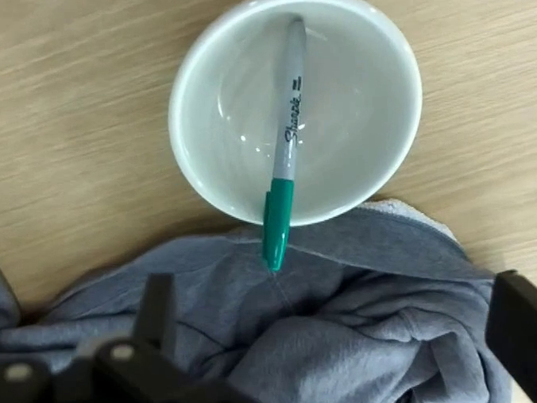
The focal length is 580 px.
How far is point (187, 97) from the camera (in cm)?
28.7
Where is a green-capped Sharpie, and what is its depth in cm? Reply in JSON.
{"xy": [287, 149], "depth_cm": 32.6}
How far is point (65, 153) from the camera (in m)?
0.371
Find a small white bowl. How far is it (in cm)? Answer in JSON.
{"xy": [343, 117], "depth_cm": 35.5}
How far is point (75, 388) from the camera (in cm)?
11.2
